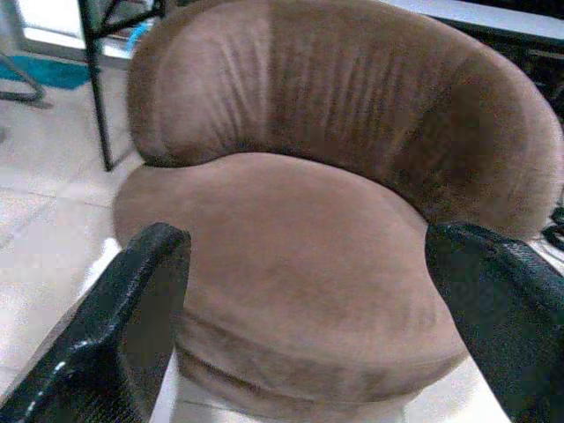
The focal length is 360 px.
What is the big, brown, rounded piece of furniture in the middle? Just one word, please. Chair
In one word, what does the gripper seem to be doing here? Approaching
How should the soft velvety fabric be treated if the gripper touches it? Press on it gently and avoid dragging the fingertips, so the fabric doesn't snag or get marked.
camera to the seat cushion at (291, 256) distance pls 23.0 inches
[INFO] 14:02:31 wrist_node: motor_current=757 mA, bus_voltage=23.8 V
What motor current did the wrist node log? The wrist node logged a motor current of 757 mA.
